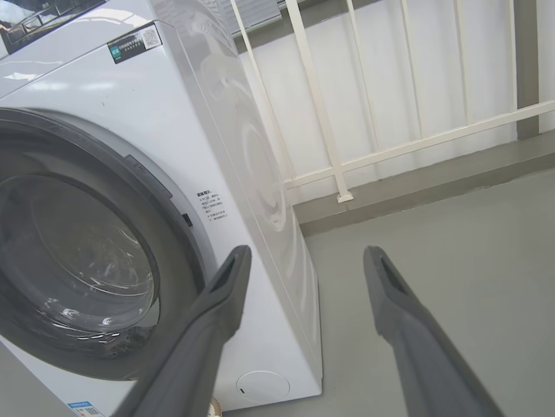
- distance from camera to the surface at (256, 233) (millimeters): 452
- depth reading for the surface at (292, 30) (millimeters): 1062
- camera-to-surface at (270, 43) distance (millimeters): 1064
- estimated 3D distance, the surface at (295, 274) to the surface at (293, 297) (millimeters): 77
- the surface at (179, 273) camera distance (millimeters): 408
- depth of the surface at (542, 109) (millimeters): 997
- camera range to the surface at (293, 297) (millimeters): 539
